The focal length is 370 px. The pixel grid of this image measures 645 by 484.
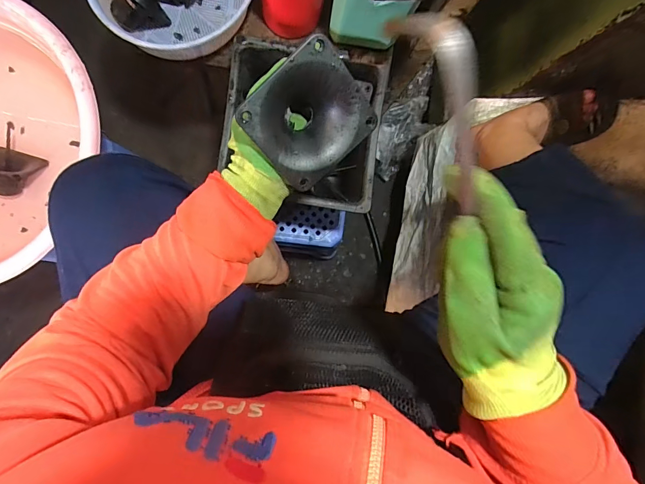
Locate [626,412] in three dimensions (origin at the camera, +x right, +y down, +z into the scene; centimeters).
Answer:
(32.3, 18.3, 44.1)

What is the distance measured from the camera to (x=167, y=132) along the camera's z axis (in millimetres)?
1043

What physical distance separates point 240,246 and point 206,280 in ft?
0.139

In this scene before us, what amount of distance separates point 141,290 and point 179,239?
52 mm

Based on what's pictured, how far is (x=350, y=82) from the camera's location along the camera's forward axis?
30.6 cm

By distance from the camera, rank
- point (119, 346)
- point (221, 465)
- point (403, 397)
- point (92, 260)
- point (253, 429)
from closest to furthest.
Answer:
1. point (221, 465)
2. point (253, 429)
3. point (119, 346)
4. point (403, 397)
5. point (92, 260)

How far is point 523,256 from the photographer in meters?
0.205

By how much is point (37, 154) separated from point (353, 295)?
0.839 meters

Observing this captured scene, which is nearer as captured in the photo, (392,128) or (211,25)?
(211,25)

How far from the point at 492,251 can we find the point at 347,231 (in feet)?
2.931

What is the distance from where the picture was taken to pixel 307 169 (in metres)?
0.323

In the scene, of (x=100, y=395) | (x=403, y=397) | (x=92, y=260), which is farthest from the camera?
(x=92, y=260)

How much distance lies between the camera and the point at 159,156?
1069mm

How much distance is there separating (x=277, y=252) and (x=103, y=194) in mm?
375

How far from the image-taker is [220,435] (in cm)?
19.0

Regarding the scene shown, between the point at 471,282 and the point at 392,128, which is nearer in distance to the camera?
the point at 471,282

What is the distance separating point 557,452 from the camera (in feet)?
0.815

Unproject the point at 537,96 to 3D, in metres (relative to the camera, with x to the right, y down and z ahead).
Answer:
(0.395, -0.272, 0.746)

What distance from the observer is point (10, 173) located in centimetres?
51.3

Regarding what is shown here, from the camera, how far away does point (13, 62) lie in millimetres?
554

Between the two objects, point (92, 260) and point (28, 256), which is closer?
point (92, 260)

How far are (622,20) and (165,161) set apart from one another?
1025 mm

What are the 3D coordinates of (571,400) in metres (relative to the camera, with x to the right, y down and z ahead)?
(0.154, 0.100, 0.254)
